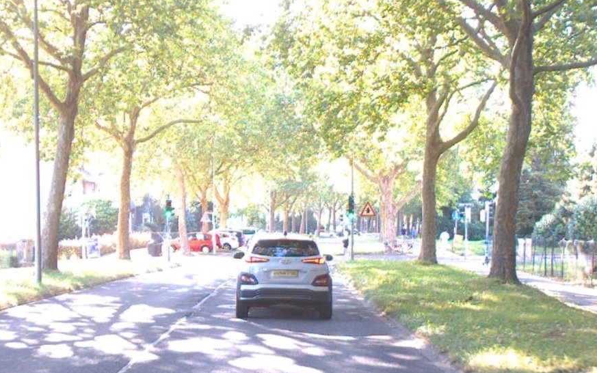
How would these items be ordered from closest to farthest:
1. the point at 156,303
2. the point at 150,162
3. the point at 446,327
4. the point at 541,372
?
the point at 541,372
the point at 446,327
the point at 156,303
the point at 150,162

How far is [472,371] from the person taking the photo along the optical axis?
12310mm

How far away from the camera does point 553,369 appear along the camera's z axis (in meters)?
11.7

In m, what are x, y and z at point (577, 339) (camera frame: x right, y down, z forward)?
(3.62, 1.90, 14.29)

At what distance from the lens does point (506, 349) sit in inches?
520

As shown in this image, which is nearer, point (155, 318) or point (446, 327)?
point (446, 327)

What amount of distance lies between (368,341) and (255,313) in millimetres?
5763

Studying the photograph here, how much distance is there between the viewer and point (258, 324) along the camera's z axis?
747 inches

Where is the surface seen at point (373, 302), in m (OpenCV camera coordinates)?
(1.69, 2.49, 24.69)

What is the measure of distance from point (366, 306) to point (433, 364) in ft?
36.3

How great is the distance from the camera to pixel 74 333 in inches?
665

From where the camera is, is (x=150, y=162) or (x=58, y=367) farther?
(x=150, y=162)

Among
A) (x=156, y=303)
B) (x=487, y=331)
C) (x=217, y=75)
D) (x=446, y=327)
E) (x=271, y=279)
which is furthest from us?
(x=217, y=75)

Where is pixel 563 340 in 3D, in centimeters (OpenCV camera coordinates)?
(329, 183, 1369)

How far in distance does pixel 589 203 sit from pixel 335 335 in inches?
2390

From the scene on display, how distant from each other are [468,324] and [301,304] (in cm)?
472

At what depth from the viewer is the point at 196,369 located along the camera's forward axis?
41.2 ft

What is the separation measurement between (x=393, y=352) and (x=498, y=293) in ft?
34.8

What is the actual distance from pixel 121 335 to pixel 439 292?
1063 centimetres

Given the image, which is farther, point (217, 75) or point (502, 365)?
point (217, 75)

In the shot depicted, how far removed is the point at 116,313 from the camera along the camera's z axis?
20875 millimetres

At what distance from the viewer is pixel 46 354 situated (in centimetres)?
1399

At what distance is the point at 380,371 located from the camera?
1257cm
